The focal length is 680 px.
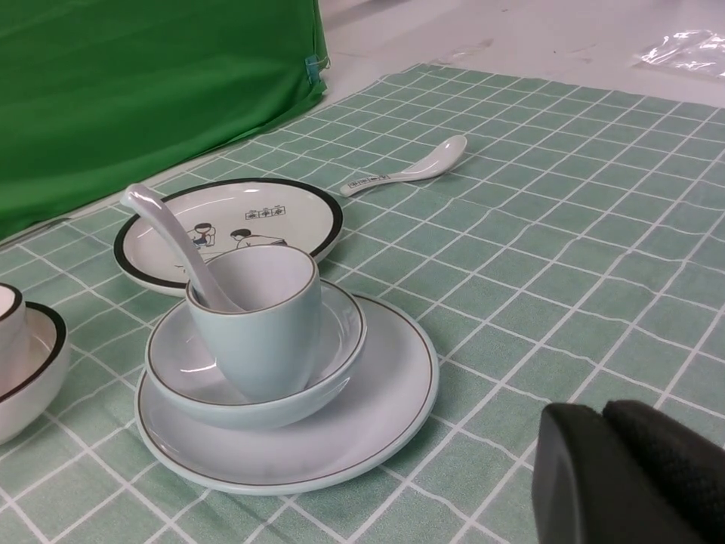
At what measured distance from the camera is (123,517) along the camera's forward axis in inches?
13.58

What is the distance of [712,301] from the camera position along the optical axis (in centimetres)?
47.9

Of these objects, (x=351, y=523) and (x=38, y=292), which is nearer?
(x=351, y=523)

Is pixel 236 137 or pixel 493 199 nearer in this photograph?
pixel 493 199

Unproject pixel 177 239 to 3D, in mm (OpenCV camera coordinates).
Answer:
(-96, -17, 350)

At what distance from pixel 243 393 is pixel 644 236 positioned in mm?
354

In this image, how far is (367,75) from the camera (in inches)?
38.68

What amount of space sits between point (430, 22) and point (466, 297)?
845 millimetres

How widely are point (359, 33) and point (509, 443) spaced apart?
0.960 meters

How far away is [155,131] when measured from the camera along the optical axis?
2.367 ft

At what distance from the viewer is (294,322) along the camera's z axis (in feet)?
1.162

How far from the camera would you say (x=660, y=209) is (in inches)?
23.35

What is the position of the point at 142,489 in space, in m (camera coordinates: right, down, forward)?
(-0.118, 0.117, 0.360)

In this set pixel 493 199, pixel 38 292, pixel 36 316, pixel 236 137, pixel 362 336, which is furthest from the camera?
pixel 236 137

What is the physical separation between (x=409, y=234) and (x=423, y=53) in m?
0.566

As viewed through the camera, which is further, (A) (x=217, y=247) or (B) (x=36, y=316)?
(A) (x=217, y=247)

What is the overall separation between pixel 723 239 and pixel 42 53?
1.961 ft

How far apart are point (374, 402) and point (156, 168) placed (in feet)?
1.457

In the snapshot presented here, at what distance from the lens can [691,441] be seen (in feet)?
0.322

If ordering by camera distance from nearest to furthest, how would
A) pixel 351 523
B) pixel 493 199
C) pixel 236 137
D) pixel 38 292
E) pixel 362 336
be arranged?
pixel 351 523 → pixel 362 336 → pixel 38 292 → pixel 493 199 → pixel 236 137

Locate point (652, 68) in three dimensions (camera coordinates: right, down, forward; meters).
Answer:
(0.374, -0.264, 0.913)

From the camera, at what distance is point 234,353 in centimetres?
35.7

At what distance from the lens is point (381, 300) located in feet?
1.528
